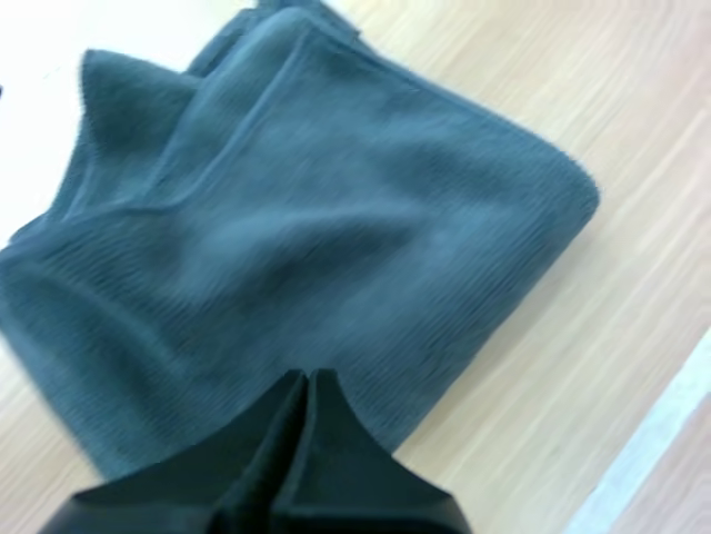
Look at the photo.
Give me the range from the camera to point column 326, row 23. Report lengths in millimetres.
About 178 mm
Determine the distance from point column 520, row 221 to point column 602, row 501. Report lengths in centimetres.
About 10.7 cm
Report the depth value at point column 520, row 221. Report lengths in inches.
About 6.1 in
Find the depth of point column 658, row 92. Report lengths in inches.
About 7.3 in
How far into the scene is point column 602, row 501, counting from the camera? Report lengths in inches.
About 6.1 in
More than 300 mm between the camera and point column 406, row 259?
No
